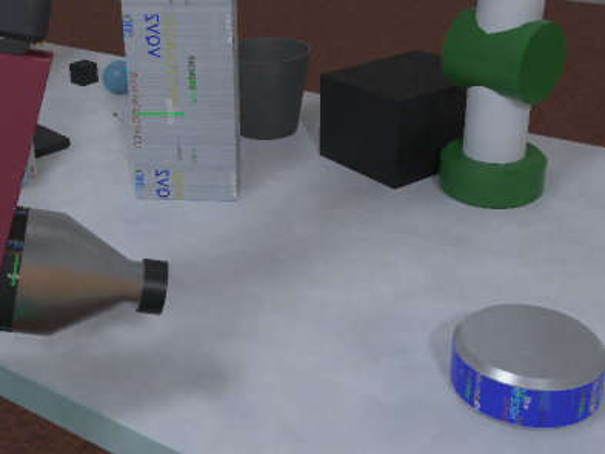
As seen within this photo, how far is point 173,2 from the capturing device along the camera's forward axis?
28.53 inches

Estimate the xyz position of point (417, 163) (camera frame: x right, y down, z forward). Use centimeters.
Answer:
(10.0, -5.6, 83.2)

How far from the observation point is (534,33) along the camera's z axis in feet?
2.39

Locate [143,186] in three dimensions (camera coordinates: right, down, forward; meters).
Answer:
(-0.138, -0.035, 0.800)

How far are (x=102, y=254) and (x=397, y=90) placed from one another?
15.93 inches

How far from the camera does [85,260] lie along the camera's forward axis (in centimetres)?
47.4

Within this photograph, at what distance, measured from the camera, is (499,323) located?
0.57 meters

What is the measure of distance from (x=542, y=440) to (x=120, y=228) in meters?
0.38

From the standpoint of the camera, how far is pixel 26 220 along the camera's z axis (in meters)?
0.47

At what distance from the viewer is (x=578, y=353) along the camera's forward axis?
0.55 meters

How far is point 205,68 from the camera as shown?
2.456ft

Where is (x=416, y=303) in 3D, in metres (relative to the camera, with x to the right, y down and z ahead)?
(0.078, 0.053, 0.658)

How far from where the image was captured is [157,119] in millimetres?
770

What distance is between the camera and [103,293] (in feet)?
1.58
